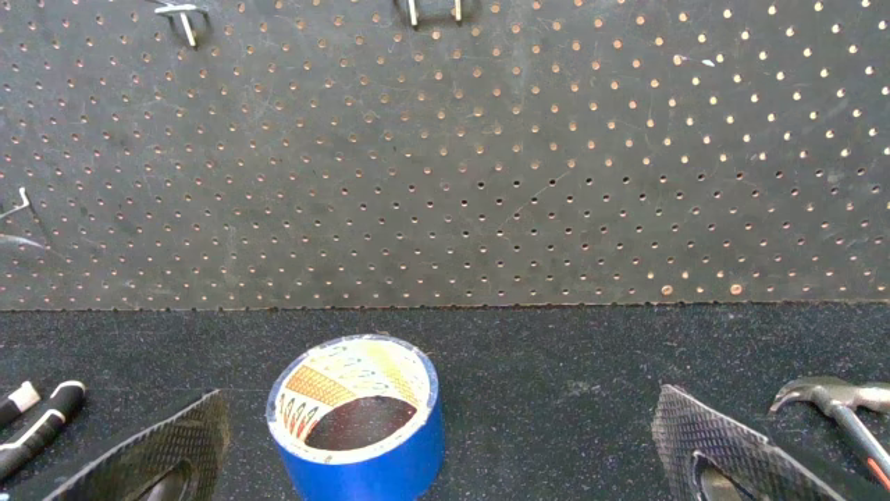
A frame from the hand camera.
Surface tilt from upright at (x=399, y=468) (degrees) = 2 degrees
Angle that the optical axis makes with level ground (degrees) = 30 degrees
